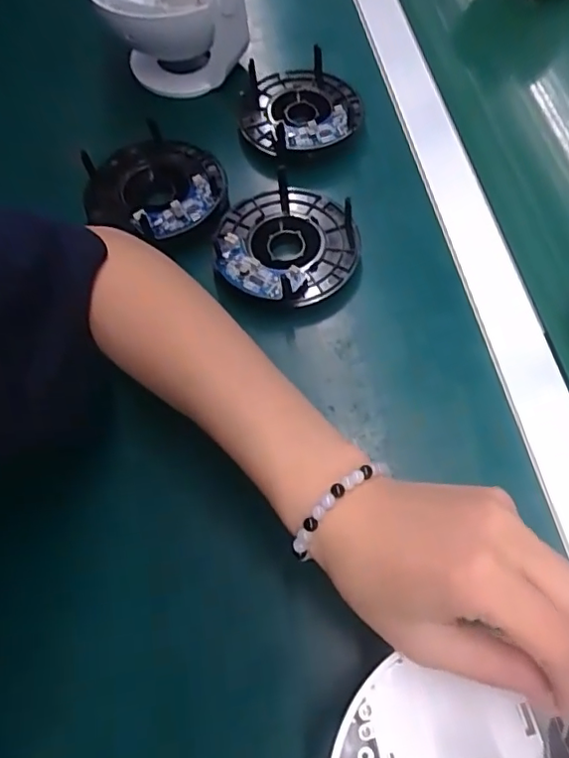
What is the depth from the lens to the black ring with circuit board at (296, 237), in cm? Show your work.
Edge pixels: (213, 244), (360, 244)
Physical size parallel to the image plane ≈ 10.7 cm
Size in pixels = 360 − 213 = 147 px
Focal length ≈ 560 px
Distance from the camera = focal length × physical size / size in pixels = 560 × 10.7 / 147 = 40.8 cm
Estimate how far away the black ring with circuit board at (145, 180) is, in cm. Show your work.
Edge pixels: (83, 190), (227, 189)
Physical size parallel to the image plane ≈ 10.9 cm
Size in pixels = √((227 − 83)² + (190 − 189)²) = 144 px
Distance from the camera = focal length × physical size / size in pixels = 560 × 10.9 / 144 = 42.4 cm
